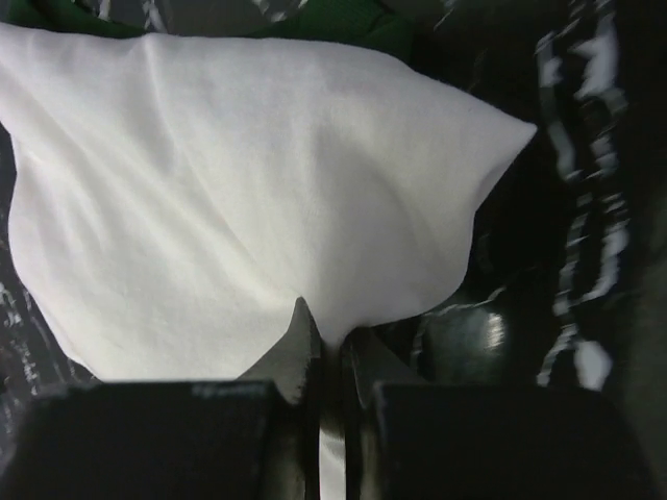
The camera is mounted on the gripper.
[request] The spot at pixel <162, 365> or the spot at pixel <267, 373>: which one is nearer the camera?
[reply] spot at pixel <267, 373>
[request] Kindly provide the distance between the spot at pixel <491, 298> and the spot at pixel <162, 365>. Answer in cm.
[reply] 15.3
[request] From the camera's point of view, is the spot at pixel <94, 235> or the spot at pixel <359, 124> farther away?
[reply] spot at pixel <94, 235>
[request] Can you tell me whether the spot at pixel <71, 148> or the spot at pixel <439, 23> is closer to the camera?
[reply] spot at pixel <439, 23>
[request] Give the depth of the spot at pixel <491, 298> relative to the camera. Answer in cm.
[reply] 15.1
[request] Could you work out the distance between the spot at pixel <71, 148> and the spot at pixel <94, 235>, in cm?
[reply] 4.2
